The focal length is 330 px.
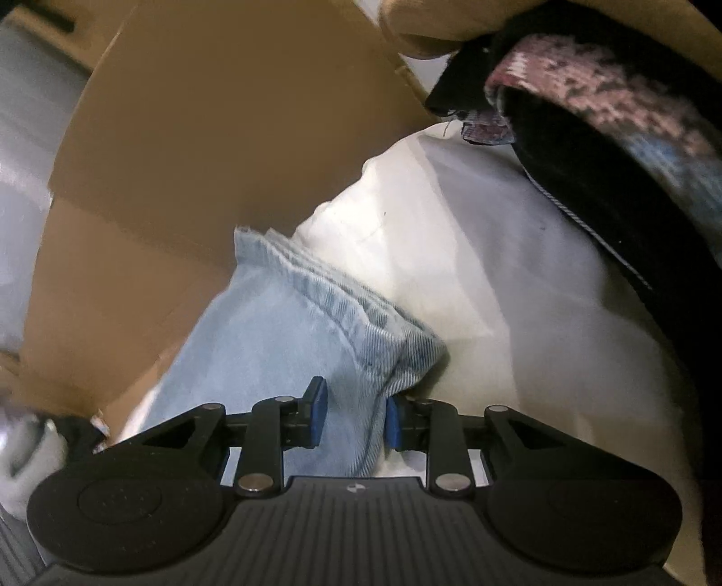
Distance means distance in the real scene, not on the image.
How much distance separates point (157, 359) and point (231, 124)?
1.168 feet

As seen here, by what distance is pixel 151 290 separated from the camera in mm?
298

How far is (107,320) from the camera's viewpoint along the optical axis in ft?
1.097

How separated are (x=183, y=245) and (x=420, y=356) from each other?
0.224 m

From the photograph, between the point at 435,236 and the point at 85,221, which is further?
the point at 85,221

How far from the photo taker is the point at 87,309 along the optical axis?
31.3 centimetres

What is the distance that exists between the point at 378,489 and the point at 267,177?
212mm

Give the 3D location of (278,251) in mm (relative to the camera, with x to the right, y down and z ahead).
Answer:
(-53, -39, 225)

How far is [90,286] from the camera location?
28.3cm

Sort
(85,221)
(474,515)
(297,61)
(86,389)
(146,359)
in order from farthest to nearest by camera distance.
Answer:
(86,389) > (146,359) > (85,221) > (297,61) > (474,515)

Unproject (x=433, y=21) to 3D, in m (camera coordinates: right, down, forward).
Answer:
(0.025, -0.095, 0.079)

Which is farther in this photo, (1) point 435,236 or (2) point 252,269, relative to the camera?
(2) point 252,269

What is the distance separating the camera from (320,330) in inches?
6.65

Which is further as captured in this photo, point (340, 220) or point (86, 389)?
point (86, 389)

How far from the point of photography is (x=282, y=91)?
166 millimetres

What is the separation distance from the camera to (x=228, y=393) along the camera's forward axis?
0.215 metres

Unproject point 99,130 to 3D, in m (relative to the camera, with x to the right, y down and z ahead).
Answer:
(-0.168, -0.117, 0.150)

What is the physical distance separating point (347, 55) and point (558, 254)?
154 mm

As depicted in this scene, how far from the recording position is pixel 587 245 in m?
0.102

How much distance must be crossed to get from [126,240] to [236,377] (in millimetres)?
159

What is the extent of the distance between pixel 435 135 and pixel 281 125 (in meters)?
0.094

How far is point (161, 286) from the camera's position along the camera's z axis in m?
0.294

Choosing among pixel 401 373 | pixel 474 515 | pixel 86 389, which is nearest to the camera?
pixel 474 515
